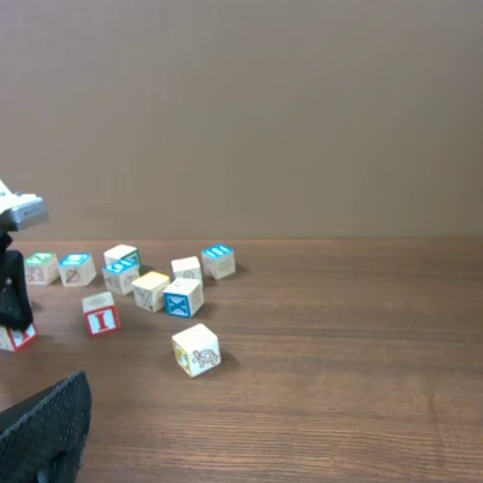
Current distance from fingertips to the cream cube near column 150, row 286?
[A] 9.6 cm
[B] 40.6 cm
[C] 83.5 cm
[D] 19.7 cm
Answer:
B
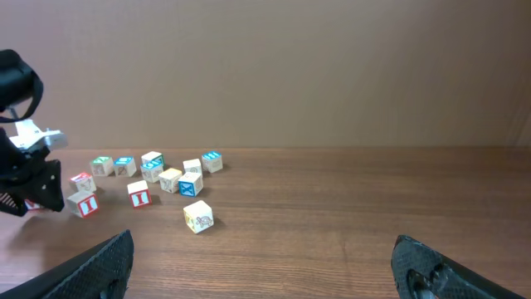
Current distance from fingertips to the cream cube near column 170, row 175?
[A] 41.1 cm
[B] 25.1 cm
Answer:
A
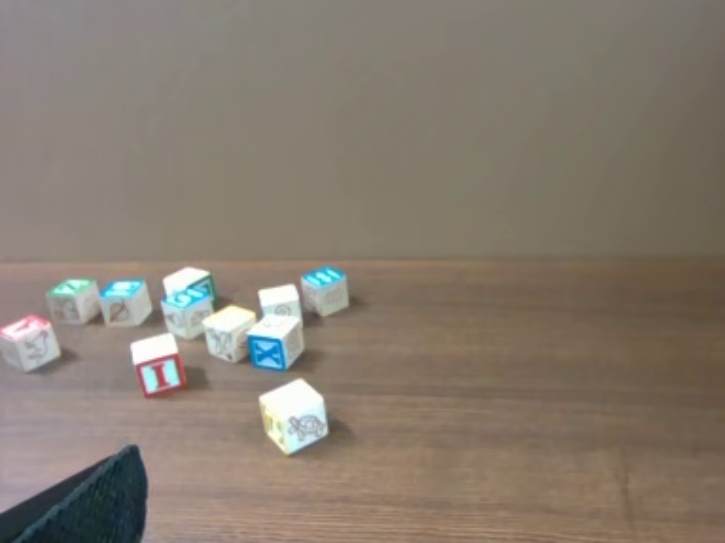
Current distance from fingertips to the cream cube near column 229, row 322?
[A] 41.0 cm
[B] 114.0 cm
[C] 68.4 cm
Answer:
A
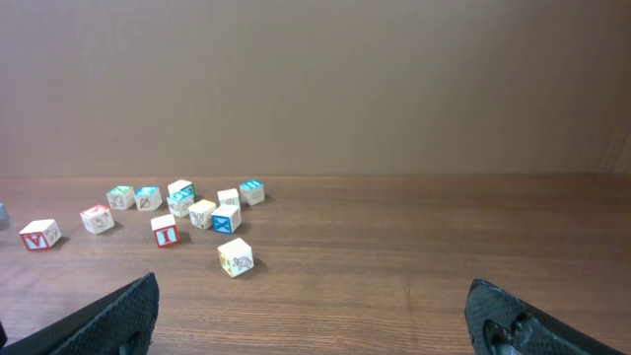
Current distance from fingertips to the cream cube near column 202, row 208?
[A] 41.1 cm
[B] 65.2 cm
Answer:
A
